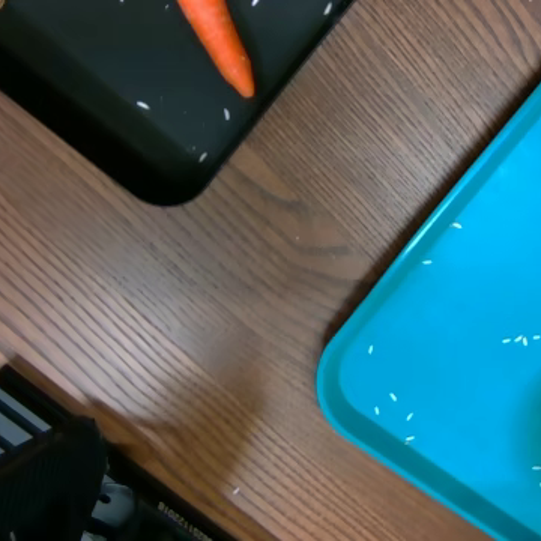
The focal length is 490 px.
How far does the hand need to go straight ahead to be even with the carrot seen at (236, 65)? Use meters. 0.197 meters
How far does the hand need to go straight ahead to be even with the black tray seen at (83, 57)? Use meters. 0.212 meters
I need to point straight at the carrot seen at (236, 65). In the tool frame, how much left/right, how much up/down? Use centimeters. Left by 5.1 centimeters / up by 5.8 centimeters
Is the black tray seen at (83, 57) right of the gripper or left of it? Left
